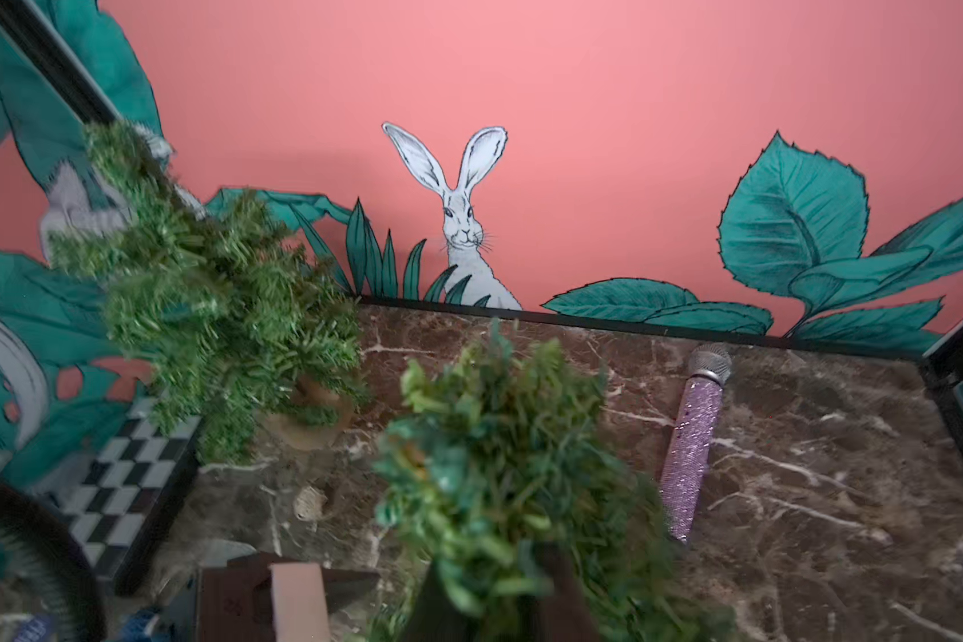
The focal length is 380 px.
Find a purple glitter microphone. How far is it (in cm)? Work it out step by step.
Position in the image: (710, 361)
Opposite edges: (670, 532), (714, 344)
Size in pixels = sqrt((714 - 670)**2 + (532 - 344)**2) = 193 px
Physical size ~ 22.7 cm
Depth = focal length * physical size / size in pixels = 380 * 22.7 / 193 = 44.7 cm
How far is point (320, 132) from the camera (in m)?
0.534
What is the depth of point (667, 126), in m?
0.425
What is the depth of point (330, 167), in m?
0.570
